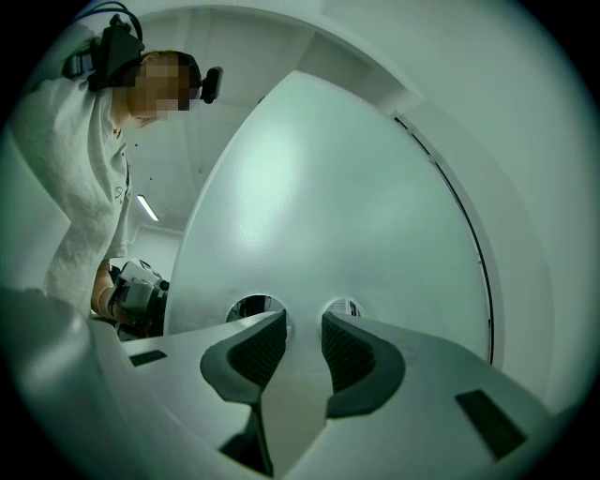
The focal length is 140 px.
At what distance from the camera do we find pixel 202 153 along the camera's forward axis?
6.862ft

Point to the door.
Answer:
(329, 187)
